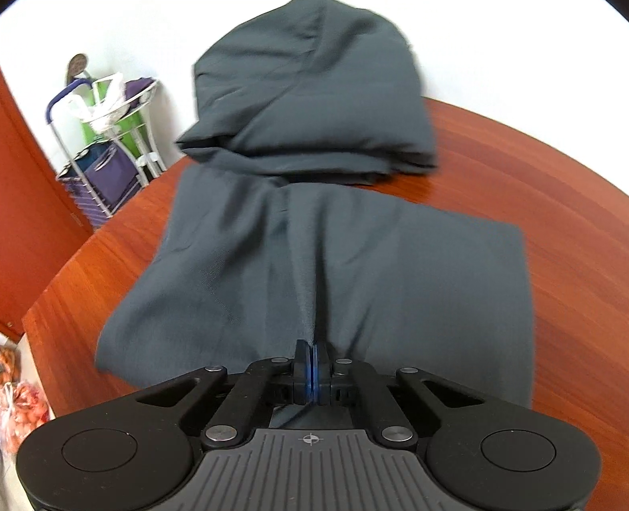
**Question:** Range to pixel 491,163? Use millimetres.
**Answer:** It's 329 mm away.

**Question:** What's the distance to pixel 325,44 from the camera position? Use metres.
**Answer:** It's about 0.249 m away.

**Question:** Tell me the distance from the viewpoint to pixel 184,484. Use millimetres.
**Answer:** 37 mm or so.

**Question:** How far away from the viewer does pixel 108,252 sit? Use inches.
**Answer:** Its depth is about 11.5 in.

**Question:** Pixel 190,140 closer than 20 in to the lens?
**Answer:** Yes.

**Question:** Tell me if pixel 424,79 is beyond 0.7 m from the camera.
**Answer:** No.

